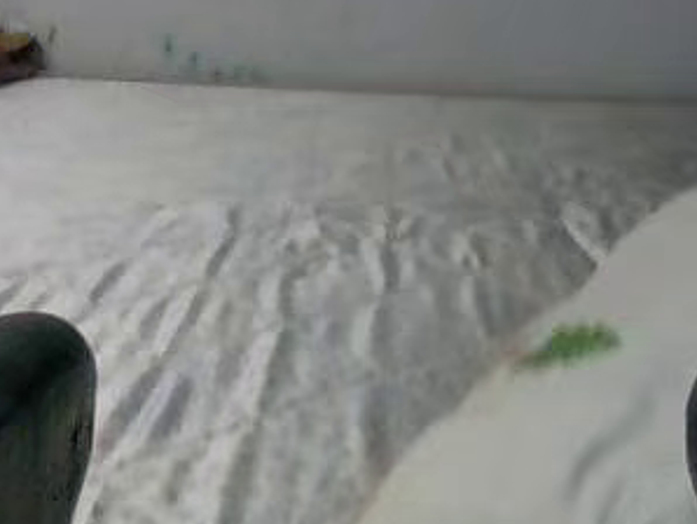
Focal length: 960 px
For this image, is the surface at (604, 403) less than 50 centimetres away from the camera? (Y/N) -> Y
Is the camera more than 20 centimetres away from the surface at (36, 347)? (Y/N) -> N
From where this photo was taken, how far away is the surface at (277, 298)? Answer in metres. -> It's 0.733 metres away.
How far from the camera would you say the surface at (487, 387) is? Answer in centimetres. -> 38.8 centimetres or so.
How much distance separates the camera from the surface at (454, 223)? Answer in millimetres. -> Approximately 919 millimetres.
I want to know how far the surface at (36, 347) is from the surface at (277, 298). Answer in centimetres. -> Just about 64.3 centimetres.
